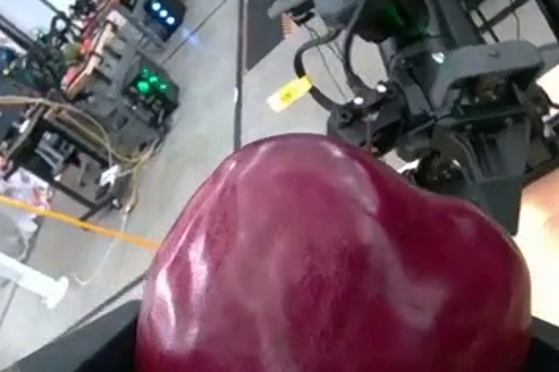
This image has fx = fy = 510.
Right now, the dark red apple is 39 mm from the gripper tips.
